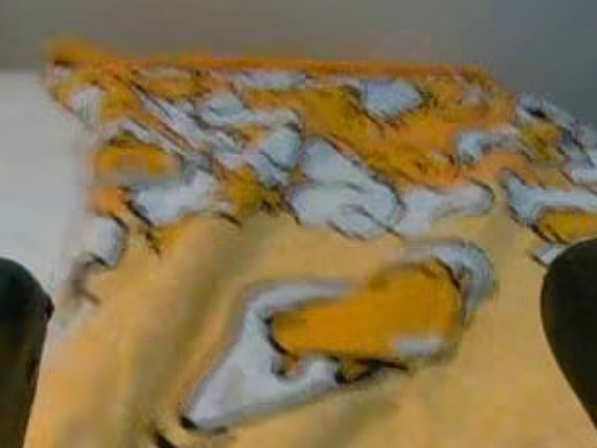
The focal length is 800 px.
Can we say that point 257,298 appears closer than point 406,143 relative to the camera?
Yes

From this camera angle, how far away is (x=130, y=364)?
0.379 meters

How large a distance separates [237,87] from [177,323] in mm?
817

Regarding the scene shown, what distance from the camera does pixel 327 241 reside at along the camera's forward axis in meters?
0.610

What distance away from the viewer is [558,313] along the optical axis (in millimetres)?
106

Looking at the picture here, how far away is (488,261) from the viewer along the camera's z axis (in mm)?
582

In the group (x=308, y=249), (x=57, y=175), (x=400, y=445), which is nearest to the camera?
(x=400, y=445)

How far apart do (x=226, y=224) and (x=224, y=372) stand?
20.9 centimetres

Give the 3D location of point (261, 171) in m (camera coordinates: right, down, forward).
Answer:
(-0.034, -0.044, 0.698)

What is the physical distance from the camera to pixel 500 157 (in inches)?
32.11

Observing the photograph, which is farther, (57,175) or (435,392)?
(57,175)

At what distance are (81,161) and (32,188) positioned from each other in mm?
96

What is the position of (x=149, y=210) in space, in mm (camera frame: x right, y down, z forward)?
(-117, -9, 614)

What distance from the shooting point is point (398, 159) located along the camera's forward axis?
85.9cm

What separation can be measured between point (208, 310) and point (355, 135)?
52.5 centimetres

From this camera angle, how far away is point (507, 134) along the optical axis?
959 millimetres

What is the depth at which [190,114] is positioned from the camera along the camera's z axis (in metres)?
1.000

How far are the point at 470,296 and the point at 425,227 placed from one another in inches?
5.04

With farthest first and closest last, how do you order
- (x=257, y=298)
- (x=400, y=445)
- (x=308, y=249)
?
(x=308, y=249), (x=257, y=298), (x=400, y=445)

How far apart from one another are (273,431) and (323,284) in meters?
0.171

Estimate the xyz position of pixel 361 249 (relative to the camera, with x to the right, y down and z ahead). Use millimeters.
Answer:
(45, 21, 592)

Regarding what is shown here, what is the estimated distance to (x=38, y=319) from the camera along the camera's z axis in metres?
0.100
